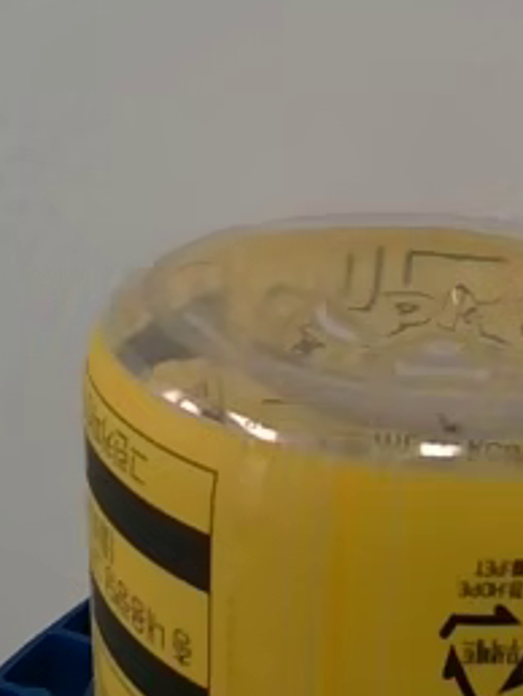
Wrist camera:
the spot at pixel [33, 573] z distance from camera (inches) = 9.3
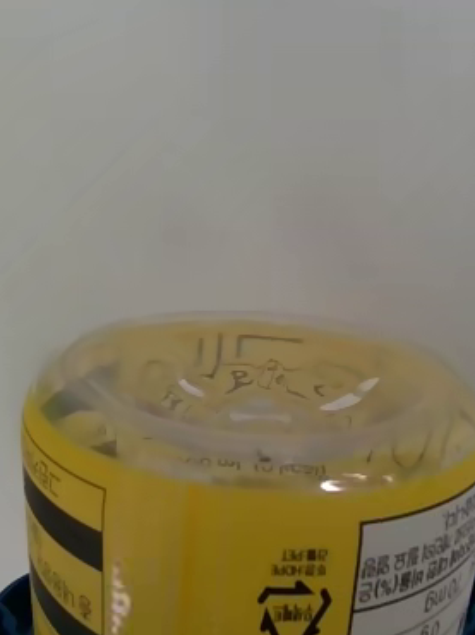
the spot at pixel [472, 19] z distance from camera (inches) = 6.2
